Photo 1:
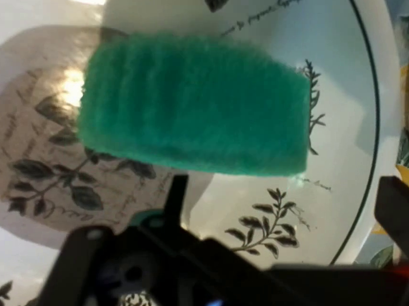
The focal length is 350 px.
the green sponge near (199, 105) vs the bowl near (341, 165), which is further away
the bowl
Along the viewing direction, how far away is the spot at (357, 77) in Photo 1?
161 millimetres
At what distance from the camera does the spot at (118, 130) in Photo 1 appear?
156 millimetres
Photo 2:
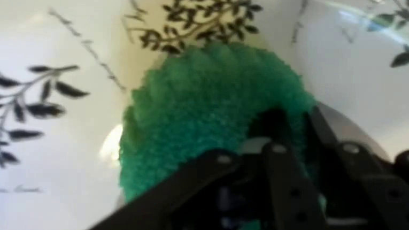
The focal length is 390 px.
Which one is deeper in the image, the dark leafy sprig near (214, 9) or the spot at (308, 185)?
the dark leafy sprig near (214, 9)
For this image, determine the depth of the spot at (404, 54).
172 millimetres
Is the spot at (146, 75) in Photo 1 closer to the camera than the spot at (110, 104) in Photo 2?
yes
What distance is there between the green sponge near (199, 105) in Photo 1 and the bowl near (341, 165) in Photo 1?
96 millimetres
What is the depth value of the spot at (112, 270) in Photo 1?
111 millimetres
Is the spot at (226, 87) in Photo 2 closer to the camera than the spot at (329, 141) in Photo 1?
yes
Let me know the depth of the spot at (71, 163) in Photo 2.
196 millimetres
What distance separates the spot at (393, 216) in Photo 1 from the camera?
142 millimetres
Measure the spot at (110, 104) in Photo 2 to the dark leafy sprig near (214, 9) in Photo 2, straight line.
67 millimetres
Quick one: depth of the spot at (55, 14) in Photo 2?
156 millimetres
